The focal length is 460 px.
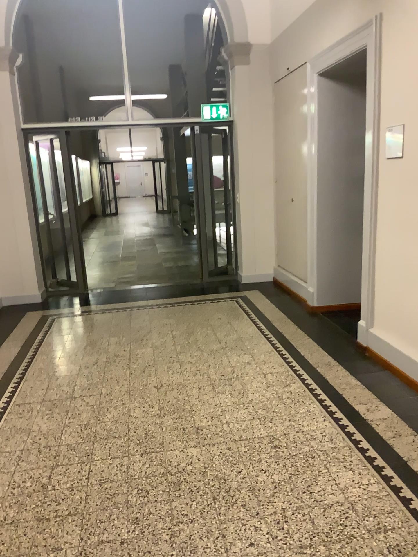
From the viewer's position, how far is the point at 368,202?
3.44 m

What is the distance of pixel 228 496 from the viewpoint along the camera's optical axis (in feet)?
7.15

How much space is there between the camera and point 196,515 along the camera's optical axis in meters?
2.07

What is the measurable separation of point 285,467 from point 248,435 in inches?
14.0

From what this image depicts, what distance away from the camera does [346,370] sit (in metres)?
3.43

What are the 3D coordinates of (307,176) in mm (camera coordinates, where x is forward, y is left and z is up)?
(4660, -996, 968)

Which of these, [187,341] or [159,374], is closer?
[159,374]

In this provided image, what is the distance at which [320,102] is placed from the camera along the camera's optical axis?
4414mm

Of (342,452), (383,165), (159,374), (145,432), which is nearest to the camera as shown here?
(342,452)

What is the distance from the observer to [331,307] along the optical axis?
16.0ft

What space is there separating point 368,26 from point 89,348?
3419 millimetres

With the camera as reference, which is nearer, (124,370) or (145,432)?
(145,432)

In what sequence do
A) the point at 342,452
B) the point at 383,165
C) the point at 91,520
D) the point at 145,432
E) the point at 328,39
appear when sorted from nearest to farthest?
the point at 91,520 → the point at 342,452 → the point at 145,432 → the point at 383,165 → the point at 328,39

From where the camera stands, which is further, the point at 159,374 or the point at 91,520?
the point at 159,374

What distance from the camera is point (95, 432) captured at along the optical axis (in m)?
2.77

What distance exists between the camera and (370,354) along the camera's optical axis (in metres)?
3.62

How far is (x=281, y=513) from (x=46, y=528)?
1040mm

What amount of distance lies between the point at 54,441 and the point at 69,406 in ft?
1.37

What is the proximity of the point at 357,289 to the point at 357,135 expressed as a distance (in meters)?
1.59

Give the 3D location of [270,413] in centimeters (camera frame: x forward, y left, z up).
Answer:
(290, -39, -88)

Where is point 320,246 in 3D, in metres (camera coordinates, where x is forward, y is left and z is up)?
(4.73, -1.14, 0.27)

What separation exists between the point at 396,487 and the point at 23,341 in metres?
3.43

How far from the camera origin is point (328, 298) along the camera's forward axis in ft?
16.0
